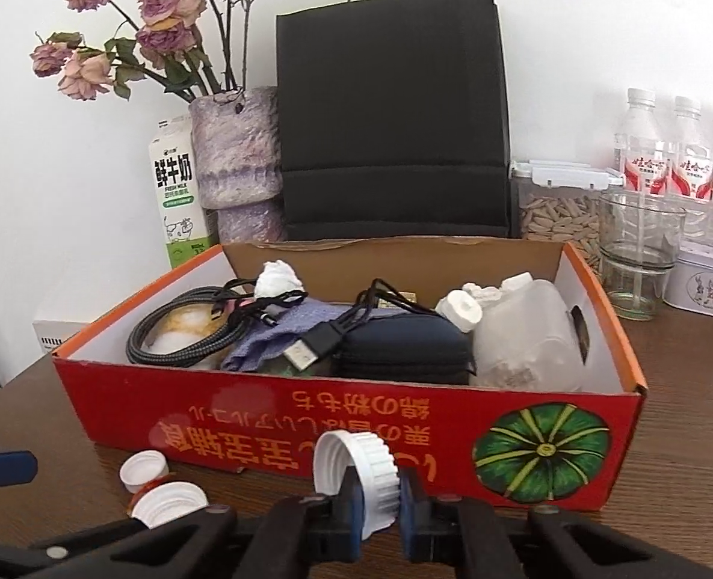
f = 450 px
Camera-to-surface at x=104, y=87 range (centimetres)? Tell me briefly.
Approximately 47.8 centimetres.
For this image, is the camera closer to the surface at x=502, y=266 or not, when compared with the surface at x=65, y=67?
yes
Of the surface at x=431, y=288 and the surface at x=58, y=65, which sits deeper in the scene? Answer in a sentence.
The surface at x=58, y=65 is the more distant one.
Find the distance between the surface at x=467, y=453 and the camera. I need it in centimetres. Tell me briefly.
Maybe 17.4 centimetres.
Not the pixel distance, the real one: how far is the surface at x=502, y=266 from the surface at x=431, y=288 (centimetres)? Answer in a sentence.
That's roughly 6.5 centimetres.
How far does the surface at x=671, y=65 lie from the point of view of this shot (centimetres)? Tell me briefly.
Looks like 39.5 centimetres.
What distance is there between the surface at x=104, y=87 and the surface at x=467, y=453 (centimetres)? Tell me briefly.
About 59.4 centimetres apart.
